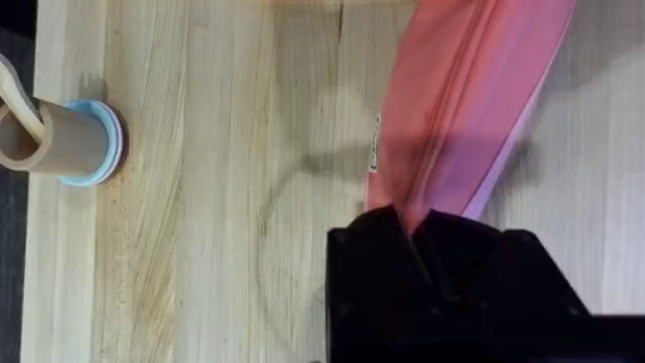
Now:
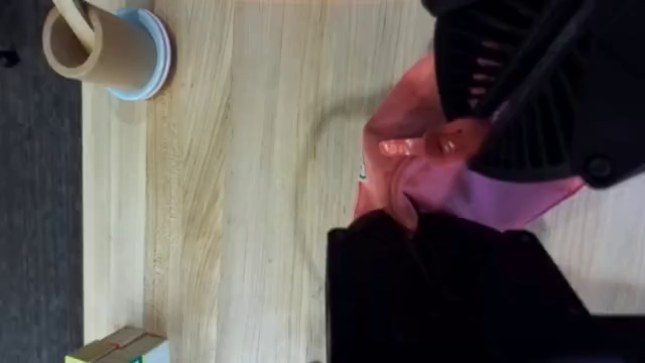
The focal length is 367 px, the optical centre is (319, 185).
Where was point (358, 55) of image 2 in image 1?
[300, 139]
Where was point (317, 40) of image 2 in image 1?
[263, 126]
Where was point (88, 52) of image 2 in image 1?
[37, 144]
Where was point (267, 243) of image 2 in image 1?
[221, 323]
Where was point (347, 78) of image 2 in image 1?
[291, 159]
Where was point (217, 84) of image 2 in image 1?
[168, 167]
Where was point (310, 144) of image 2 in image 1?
[261, 221]
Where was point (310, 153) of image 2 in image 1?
[261, 230]
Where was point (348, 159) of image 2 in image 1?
[297, 234]
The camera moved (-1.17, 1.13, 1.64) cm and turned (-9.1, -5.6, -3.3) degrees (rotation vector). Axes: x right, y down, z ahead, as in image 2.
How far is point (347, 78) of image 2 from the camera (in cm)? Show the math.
In image 1: (291, 159)
Lens distortion: small
With the camera's turn undone = (291, 159) rotated by (9.1, 5.6, 3.3) degrees = (330, 99)
Shift in y = 99 - 78 = 21 px
Pixels from centre = 99 - 185 = -86 px
Depth = (focal length · move down - pixels from centre · move ahead) / shift = (367 · 1.13 - (-86) · 1.64) / 21 = (414.71 - (-141.04)) / 21 = 555.75 / 21 = 26.5 cm
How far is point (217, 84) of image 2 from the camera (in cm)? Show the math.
In image 1: (168, 167)
Lens distortion: small
With the camera's turn undone = (168, 167) rotated by (9.1, 5.6, 3.3) degrees = (209, 102)
Shift in y = 102 - 84 = 18 px
Pixels from centre = 102 - 185 = -83 px
Depth = (focal length · move down - pixels from centre · move ahead) / shift = (367 · 1.13 - (-83) · 1.64) / 18 = (414.71 - (-136.12)) / 18 = 550.83 / 18 = 30.6 cm
